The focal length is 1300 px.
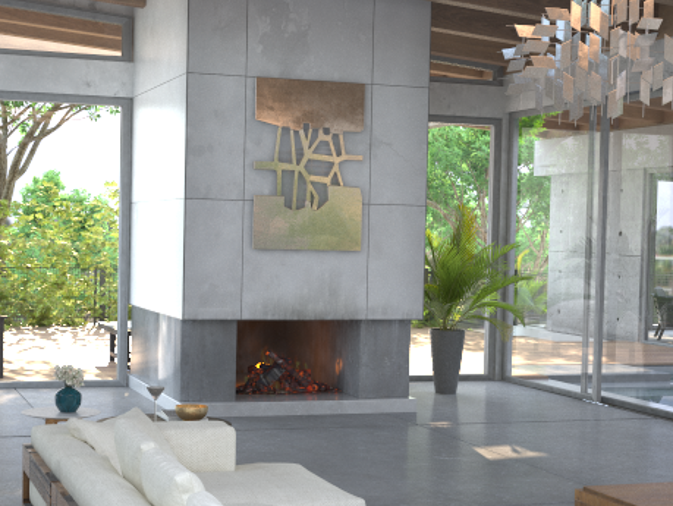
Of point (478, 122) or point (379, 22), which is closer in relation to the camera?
point (379, 22)

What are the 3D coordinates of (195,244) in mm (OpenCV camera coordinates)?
(-1097, -68, 10112)

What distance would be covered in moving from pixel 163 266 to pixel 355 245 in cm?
161

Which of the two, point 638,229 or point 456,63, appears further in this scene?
point 456,63

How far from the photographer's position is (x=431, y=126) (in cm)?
1313

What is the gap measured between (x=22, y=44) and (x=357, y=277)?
3.82 metres

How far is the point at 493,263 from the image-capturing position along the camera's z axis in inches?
486

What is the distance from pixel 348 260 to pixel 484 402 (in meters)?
2.01

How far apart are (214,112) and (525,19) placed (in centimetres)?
314

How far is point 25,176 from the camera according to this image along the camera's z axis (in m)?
11.7

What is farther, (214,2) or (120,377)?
(120,377)

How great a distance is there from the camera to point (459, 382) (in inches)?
517

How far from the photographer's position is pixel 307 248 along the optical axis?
34.1 ft

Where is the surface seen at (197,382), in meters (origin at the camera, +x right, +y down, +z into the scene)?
(-1.11, 1.02, 10.27)

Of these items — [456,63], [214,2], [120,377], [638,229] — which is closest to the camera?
[214,2]

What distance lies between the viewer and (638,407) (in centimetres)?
1121

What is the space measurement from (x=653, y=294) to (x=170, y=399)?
4147mm

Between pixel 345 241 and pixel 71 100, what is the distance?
3109mm

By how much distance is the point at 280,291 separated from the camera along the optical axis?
34.0ft

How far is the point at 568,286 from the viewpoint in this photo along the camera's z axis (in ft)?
40.0

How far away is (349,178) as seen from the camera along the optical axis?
1054 centimetres

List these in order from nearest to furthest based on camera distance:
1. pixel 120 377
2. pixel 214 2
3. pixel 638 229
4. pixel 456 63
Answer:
pixel 214 2
pixel 638 229
pixel 120 377
pixel 456 63

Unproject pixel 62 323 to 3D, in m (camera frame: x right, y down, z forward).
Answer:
(-2.52, 0.65, 11.89)
